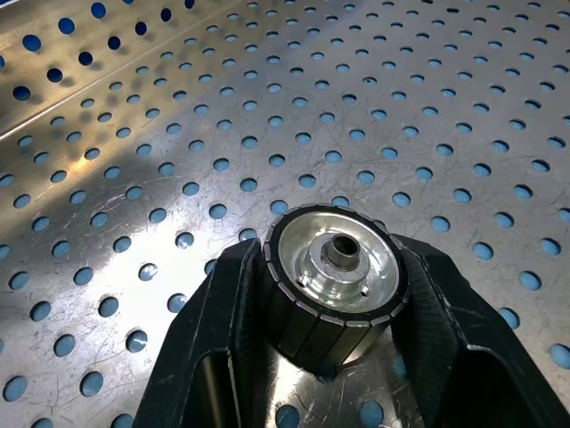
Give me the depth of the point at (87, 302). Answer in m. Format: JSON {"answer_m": 0.106}
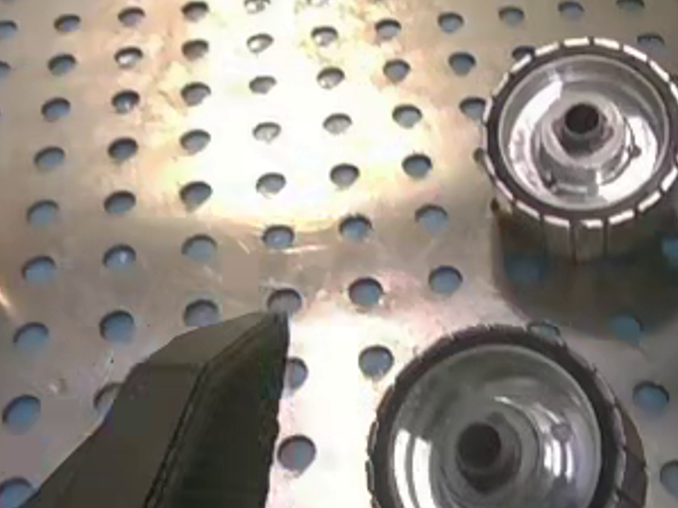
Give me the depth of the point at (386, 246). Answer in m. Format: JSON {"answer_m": 0.179}
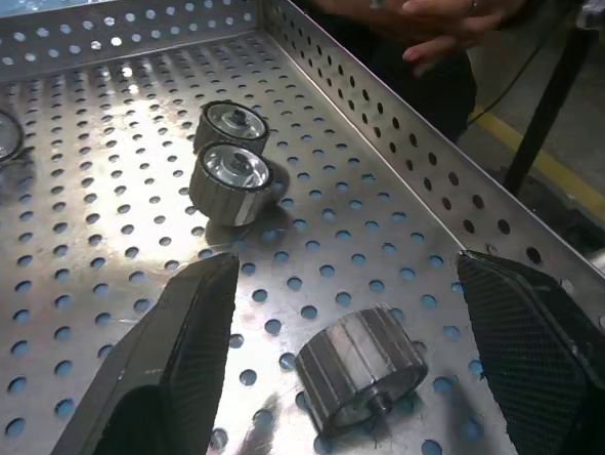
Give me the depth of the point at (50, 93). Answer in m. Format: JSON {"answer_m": 0.289}
